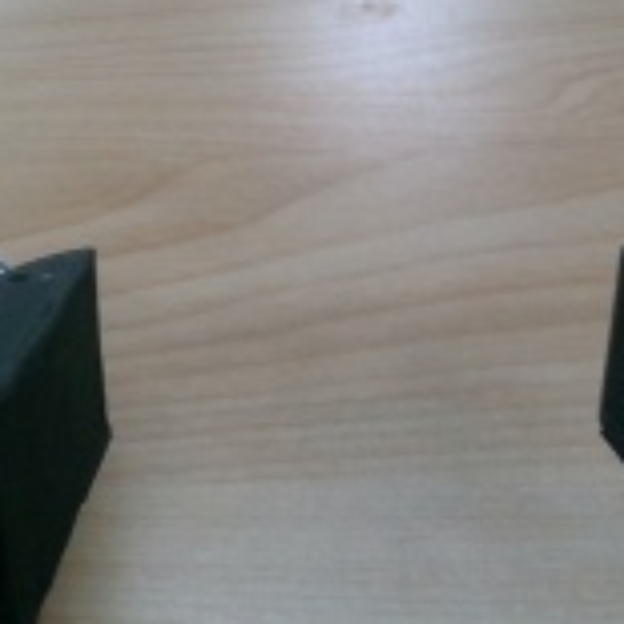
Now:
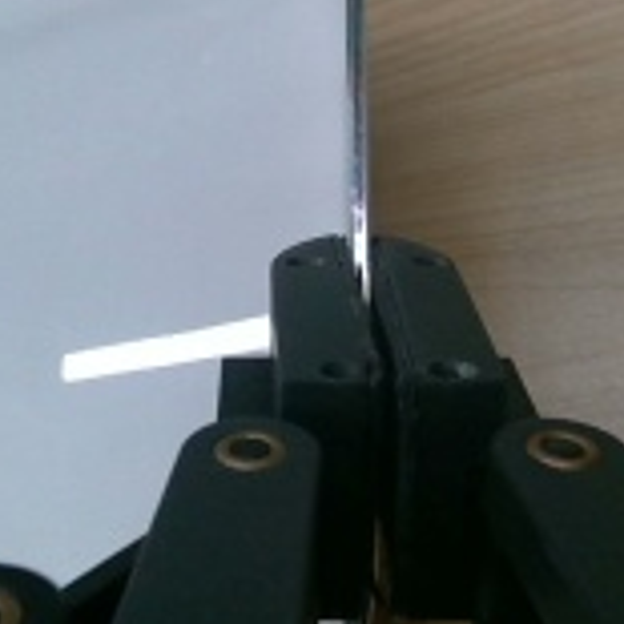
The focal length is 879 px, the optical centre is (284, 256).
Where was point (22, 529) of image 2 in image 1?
out of view
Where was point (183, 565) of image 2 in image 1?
on the gripper
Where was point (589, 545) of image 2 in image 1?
on the gripper
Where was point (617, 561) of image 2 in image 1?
on the gripper
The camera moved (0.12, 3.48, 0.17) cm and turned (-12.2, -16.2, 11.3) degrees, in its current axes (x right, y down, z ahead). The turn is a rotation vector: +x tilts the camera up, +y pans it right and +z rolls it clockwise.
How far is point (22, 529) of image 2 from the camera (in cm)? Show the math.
Same point in image 1: out of view, so can't triangulate
Depth by eye ≈ 13.5 cm
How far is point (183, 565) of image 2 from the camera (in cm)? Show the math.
Same point in image 1: it moves with the camera, so can't triangulate
Depth by eye ≈ 5.7 cm
